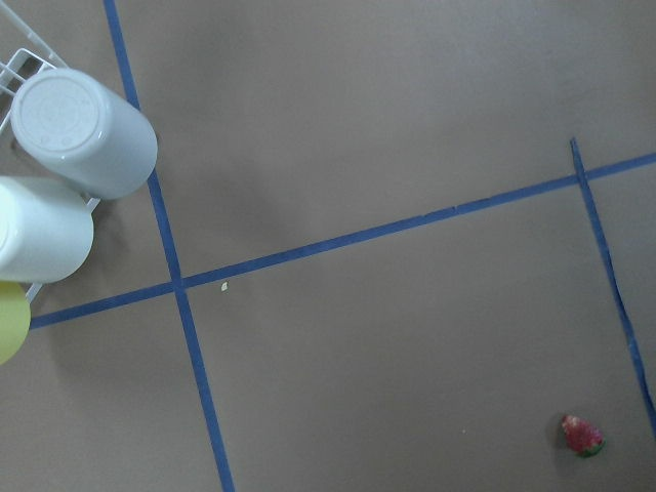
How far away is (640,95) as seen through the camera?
486 mm

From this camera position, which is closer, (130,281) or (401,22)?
(130,281)

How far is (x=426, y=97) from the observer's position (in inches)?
18.34

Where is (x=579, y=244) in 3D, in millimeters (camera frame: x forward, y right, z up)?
(467, 246, 4)

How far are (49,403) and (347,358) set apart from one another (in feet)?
0.86

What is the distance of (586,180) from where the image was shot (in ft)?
1.55

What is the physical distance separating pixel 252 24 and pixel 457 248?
0.29 m

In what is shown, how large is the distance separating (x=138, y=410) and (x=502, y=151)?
41.6 centimetres

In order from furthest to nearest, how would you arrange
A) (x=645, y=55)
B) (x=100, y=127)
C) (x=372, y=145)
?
(x=645, y=55)
(x=372, y=145)
(x=100, y=127)

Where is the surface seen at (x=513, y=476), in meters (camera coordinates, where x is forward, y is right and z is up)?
(0.442, 0.172, -0.211)

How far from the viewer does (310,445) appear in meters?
0.43

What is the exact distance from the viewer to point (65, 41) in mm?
438

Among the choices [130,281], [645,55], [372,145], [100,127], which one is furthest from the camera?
[645,55]

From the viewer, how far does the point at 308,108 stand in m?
0.45

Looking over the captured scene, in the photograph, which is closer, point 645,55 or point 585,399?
point 585,399

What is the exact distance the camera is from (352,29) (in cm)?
46.5

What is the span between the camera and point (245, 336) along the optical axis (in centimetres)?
43.2

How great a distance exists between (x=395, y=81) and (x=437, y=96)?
0.04 meters

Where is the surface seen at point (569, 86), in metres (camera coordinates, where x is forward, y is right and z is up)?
(0.480, 0.243, 0.164)

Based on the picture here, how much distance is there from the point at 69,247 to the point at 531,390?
1.351 feet

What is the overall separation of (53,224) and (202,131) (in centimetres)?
17.7

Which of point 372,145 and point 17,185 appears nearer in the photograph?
point 17,185

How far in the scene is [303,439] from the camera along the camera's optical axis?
16.90 inches
